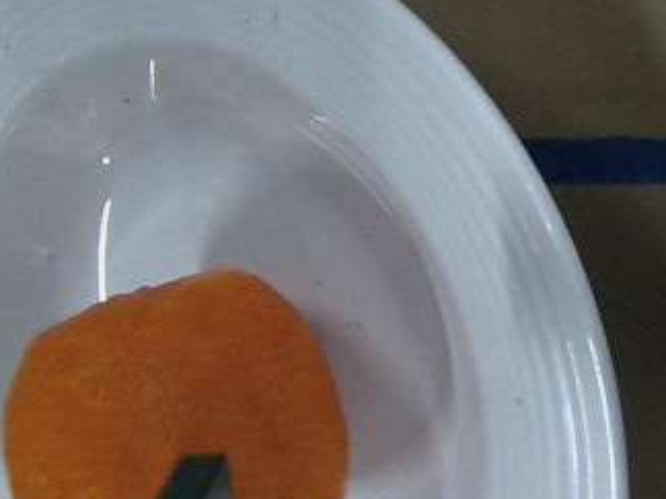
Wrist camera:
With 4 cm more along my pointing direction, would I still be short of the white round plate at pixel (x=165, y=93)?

yes

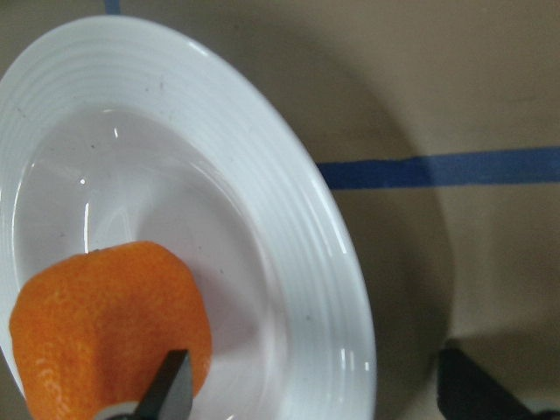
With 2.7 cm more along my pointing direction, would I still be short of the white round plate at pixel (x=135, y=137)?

no

